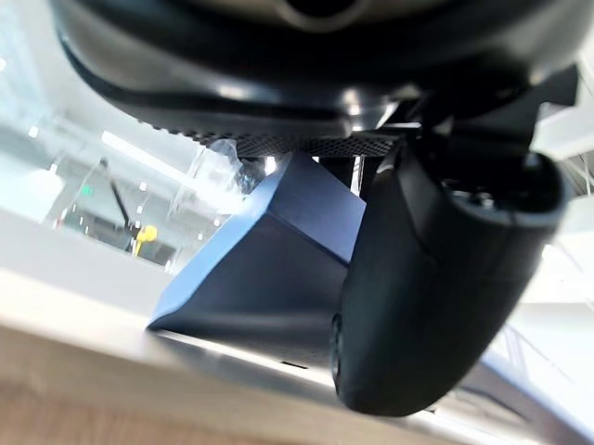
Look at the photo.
1. How much distance separates the camera from the point at (517,154)? Use inches. Just the number.
1.9
2. Is the point at (89,354) in front of the point at (494,209), as seen from the camera? Yes or no?
No.
3. Do you think the point at (436,395) or the point at (225,239) is closer to the camera?
point at (436,395)
